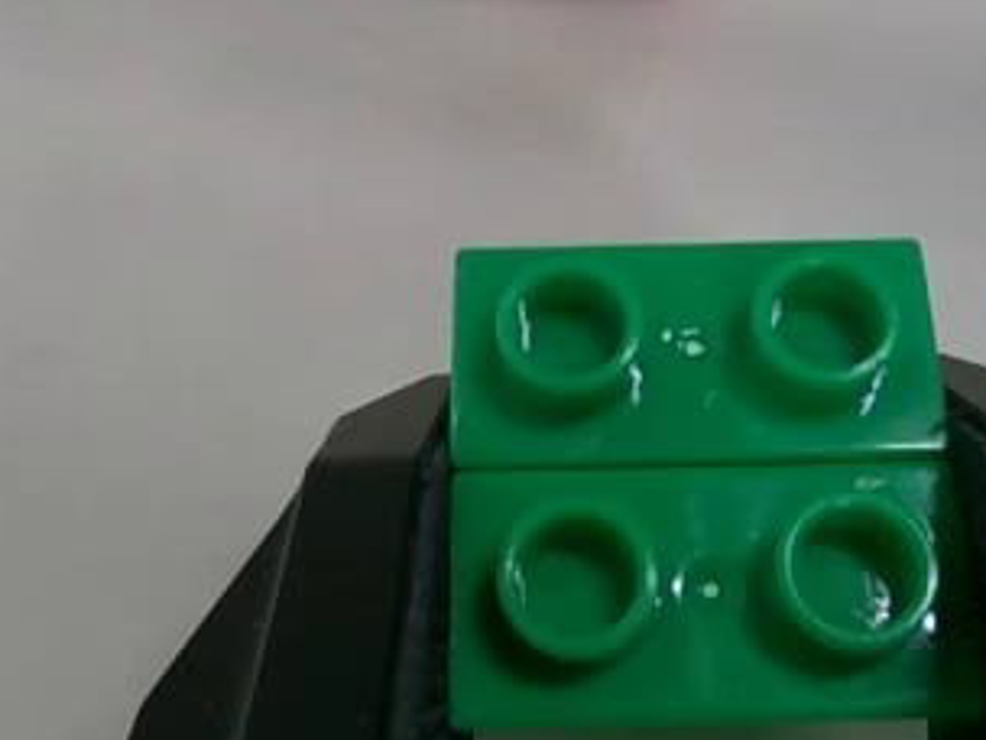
[request] Determine the physical width of the green cube at pixel 604,355. In centimetres, please. Return JSON.
[reply] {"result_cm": 1.5}
[request] If I'm looking through this camera, how far away is the green cube at pixel 604,355 (centimetres)? Return JSON.
[reply] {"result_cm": 8.8}
